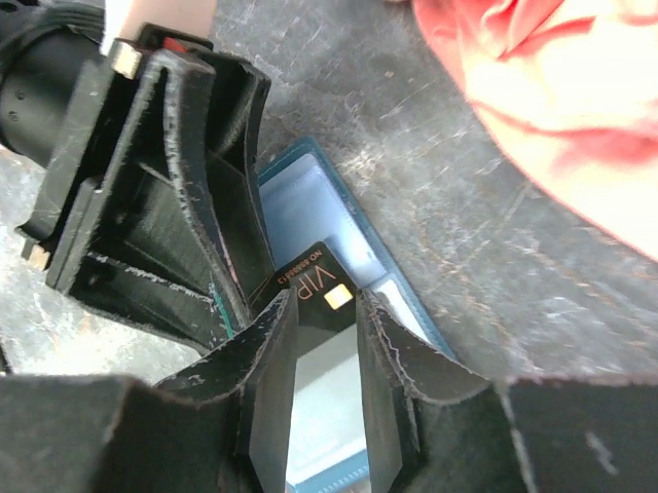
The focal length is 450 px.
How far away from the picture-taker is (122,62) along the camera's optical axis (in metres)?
0.138

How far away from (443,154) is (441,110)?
0.022 meters

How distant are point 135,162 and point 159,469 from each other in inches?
5.17

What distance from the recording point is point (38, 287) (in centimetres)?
28.7

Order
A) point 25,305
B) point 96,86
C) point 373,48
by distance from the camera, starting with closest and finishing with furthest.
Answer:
point 96,86 → point 373,48 → point 25,305

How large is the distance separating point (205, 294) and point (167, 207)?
3.7cm

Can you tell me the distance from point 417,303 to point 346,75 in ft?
0.401

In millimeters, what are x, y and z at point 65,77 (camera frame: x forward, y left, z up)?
(159, 95, 61)

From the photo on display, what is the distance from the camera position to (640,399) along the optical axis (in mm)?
32

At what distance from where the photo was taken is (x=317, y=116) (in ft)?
0.769

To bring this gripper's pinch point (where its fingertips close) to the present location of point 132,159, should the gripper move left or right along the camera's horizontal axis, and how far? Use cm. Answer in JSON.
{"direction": "left", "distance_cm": 6.5}

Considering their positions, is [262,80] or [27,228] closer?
[27,228]

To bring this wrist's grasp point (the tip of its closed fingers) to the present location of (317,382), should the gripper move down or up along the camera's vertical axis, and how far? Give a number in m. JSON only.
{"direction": "down", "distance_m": 0.048}

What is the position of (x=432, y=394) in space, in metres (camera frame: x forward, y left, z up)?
(0.067, -0.016, -0.022)

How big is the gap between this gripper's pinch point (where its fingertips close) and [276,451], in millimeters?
65

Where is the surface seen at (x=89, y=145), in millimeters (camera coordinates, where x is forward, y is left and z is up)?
(150, 81, 34)

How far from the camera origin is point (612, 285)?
0.188 metres

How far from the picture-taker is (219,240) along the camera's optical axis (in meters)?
0.169

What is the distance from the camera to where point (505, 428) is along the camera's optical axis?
0.107 ft

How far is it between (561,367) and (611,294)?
38 mm

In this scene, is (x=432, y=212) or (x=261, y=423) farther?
(x=432, y=212)

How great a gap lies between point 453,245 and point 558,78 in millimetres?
83

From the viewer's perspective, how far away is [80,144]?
0.490 ft

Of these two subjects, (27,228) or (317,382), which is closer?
(27,228)

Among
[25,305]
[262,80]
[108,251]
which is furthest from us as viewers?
[25,305]

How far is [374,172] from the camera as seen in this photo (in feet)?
0.733

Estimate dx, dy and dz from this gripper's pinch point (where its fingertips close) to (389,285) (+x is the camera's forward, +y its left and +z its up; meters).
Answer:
(0.062, -0.030, -0.001)
